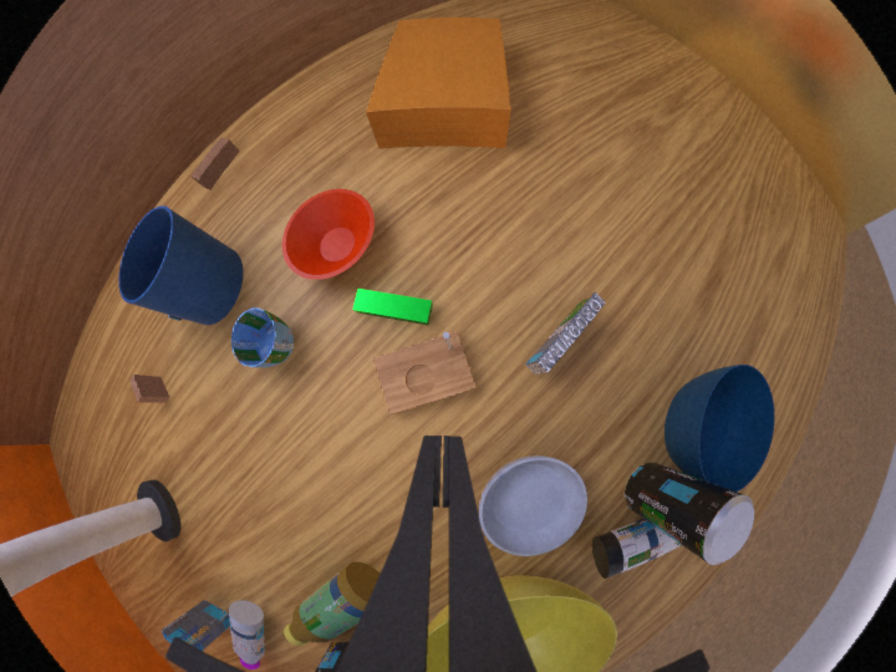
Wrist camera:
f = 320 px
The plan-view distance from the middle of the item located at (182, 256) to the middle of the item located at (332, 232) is 17.4 centimeters.
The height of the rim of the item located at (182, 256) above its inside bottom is 10.9 centimeters.
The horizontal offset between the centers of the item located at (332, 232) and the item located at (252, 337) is 11.9 centimeters.
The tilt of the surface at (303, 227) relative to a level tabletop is 50°.
